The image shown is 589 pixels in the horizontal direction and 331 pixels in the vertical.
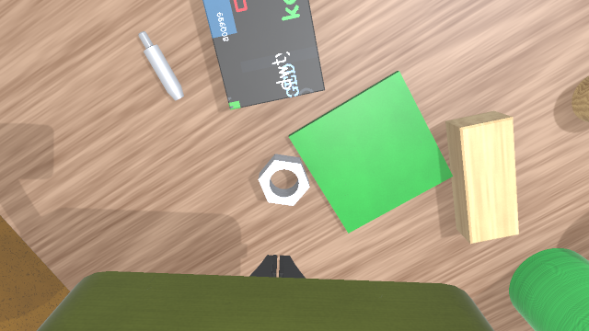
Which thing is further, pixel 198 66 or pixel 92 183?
pixel 92 183

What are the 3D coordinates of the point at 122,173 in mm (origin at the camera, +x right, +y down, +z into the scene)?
(-127, 6, 300)

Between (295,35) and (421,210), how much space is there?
0.163m

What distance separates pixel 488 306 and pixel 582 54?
20.8 centimetres

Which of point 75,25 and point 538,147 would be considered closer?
point 75,25

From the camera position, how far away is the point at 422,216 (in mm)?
315

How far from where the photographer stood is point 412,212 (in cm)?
31.4

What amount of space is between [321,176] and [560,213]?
19.2cm

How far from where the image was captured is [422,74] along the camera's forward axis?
28.4 cm

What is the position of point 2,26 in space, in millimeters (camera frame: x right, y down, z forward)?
(-194, -93, 269)

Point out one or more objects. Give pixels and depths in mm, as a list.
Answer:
- nut [282, 193]: 297 mm
- tile [372, 153]: 293 mm
- block [483, 176]: 278 mm
- plug [161, 67]: 269 mm

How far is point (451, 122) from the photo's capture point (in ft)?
0.935

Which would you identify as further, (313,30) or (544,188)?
(544,188)

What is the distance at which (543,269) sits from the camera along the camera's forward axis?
0.310 meters

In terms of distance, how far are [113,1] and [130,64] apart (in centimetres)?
4.1

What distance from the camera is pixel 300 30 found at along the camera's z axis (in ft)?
0.831

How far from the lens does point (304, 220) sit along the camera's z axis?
314 millimetres

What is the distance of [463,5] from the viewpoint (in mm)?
272
